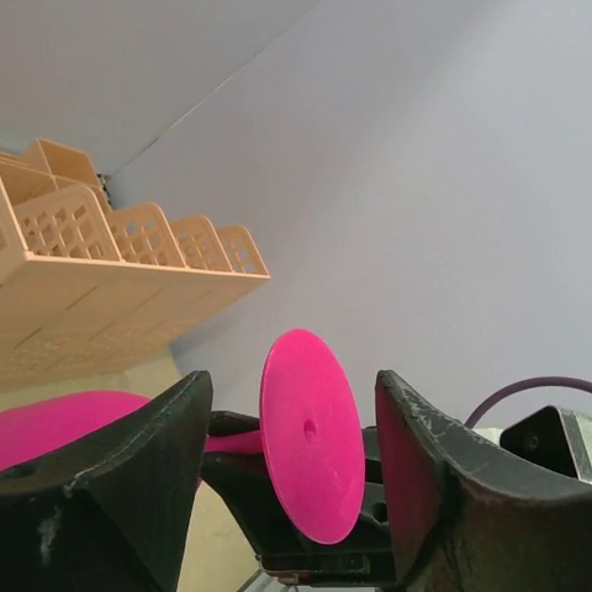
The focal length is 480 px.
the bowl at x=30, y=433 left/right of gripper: Left
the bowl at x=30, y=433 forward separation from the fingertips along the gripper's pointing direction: 0.019 m
